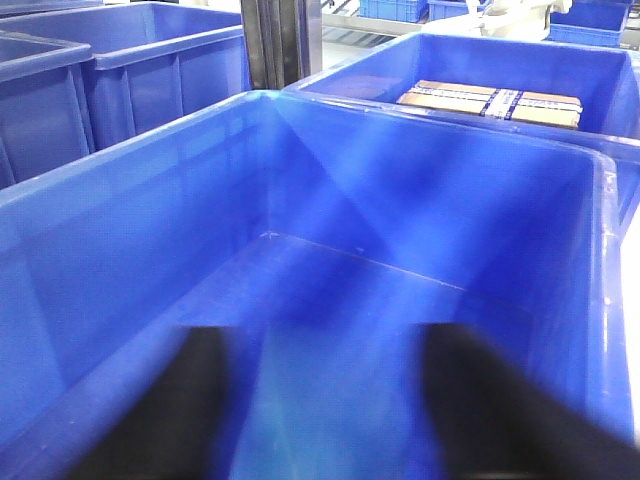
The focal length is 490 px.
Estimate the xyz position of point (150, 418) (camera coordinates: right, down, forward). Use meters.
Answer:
(-0.028, 0.032, 0.083)

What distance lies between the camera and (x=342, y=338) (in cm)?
41.5

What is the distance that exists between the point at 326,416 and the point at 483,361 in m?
0.28

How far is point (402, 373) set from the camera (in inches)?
15.40

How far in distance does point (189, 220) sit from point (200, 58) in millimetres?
396

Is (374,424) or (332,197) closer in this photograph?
(374,424)

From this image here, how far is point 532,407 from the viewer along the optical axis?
0.264 feet

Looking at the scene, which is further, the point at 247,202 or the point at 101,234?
the point at 247,202

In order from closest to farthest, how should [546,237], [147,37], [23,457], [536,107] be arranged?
[23,457], [546,237], [536,107], [147,37]

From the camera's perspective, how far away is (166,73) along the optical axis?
2.231 feet

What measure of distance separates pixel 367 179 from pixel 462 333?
372 mm

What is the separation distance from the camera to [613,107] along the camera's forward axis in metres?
0.70

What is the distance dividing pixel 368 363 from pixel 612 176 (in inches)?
8.78

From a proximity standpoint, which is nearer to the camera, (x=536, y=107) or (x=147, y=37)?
(x=536, y=107)

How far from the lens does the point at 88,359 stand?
1.202ft

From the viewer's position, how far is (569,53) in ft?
2.48

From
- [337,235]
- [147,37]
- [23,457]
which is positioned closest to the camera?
[23,457]

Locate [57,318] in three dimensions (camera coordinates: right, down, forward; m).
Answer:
(-0.173, 0.063, 0.331)

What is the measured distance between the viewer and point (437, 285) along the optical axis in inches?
18.71

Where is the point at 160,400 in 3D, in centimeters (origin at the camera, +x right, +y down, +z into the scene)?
(-2.8, 3.1, 8.8)

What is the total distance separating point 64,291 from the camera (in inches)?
12.95

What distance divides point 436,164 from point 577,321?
213 mm

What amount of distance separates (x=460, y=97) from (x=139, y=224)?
1.866ft
